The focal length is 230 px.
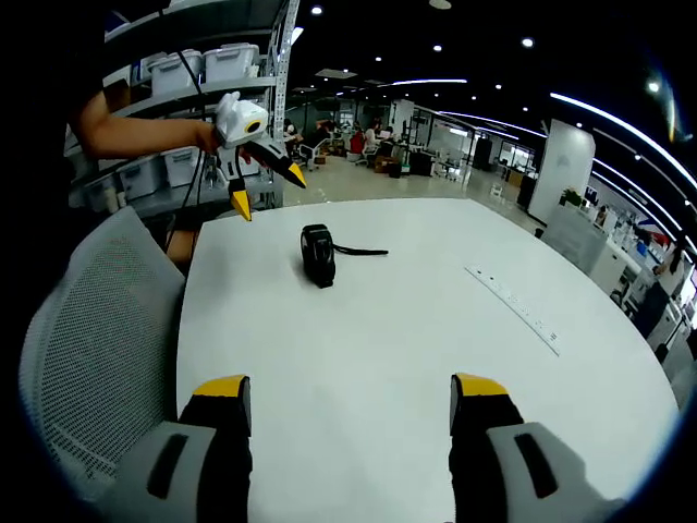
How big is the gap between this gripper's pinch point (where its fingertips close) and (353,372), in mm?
155

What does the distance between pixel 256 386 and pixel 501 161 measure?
6.94 meters

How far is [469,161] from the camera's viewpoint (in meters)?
5.21

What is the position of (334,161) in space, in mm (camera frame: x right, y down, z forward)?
(-431, -2578, 5112)

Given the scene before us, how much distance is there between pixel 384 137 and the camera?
483.9 cm

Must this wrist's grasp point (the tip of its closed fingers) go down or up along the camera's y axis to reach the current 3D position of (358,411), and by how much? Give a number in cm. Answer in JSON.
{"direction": "down", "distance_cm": 9.8}

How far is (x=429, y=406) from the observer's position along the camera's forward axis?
0.751 feet

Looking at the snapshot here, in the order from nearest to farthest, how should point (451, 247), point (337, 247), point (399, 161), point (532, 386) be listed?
point (532, 386) < point (337, 247) < point (451, 247) < point (399, 161)

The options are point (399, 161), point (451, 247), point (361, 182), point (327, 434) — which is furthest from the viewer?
point (399, 161)

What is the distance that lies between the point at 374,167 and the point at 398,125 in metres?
1.80

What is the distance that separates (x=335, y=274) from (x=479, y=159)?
6594 mm

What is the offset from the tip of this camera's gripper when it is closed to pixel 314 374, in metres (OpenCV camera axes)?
(-0.051, 0.067, 0.132)

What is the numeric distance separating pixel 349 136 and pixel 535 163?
4882 mm

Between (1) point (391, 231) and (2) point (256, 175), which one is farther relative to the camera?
(2) point (256, 175)

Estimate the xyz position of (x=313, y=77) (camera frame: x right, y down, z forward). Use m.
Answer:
(-1.022, -4.920, 4.351)

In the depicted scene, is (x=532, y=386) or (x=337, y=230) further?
(x=337, y=230)

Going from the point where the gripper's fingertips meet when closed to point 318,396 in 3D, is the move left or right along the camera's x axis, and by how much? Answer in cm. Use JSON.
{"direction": "left", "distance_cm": 4.3}

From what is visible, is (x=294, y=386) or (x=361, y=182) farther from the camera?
(x=361, y=182)

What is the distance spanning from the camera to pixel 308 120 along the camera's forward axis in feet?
16.37

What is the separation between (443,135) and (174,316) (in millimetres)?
6703

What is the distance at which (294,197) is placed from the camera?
9.645 ft

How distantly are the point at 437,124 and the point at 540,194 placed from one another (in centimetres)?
325.9

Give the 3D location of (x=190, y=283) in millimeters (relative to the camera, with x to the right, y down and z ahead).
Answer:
(-309, 28, 358)

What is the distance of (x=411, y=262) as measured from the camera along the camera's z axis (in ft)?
1.60

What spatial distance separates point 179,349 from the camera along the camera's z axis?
0.804ft

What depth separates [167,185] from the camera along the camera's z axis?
40.35 inches

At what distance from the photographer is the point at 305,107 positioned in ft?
15.89
